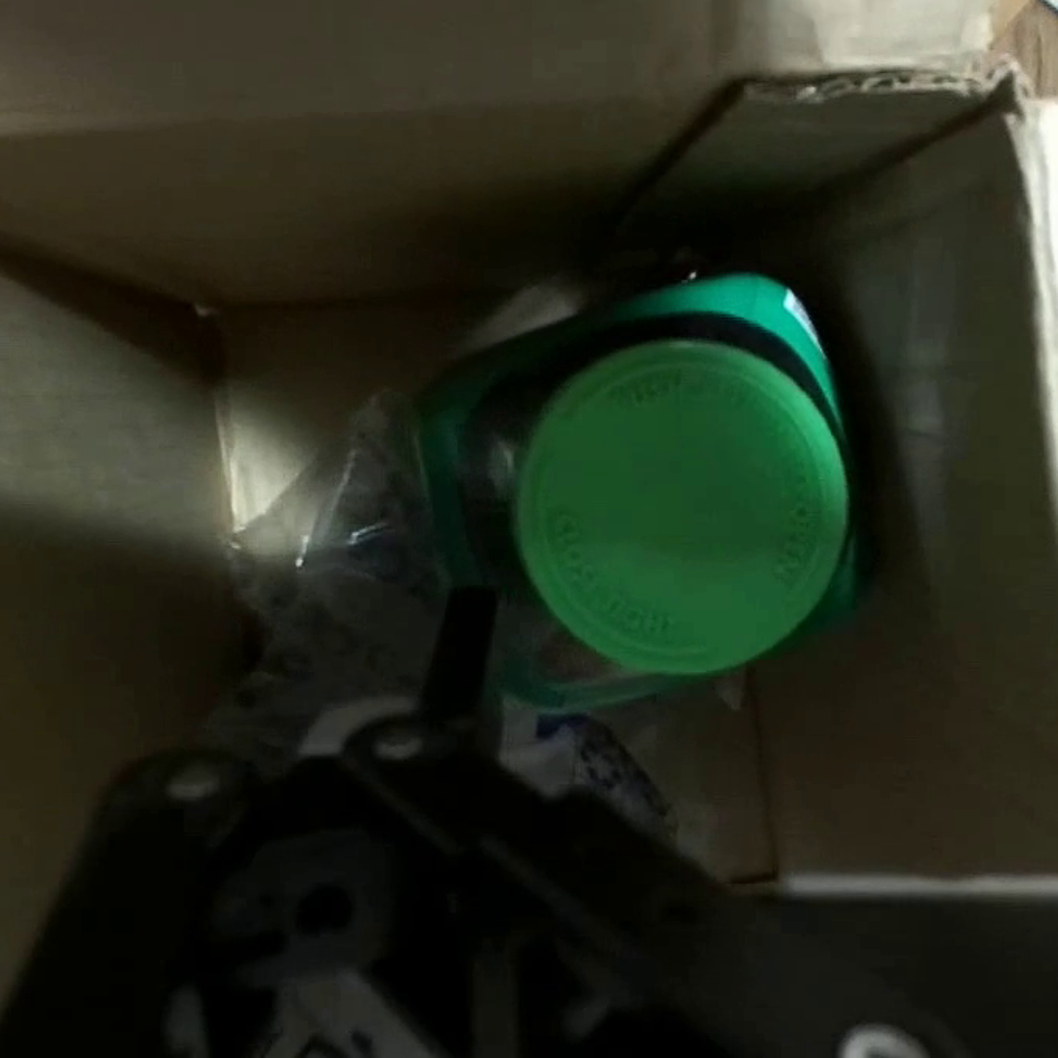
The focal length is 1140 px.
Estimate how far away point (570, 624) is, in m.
0.196
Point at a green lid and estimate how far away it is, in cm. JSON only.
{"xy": [682, 511], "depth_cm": 19.5}
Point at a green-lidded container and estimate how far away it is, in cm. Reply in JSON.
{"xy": [634, 433], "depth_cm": 19.3}
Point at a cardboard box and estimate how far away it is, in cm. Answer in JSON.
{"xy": [136, 204], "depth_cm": 19.1}
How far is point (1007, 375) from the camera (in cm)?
17.4
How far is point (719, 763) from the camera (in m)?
0.345
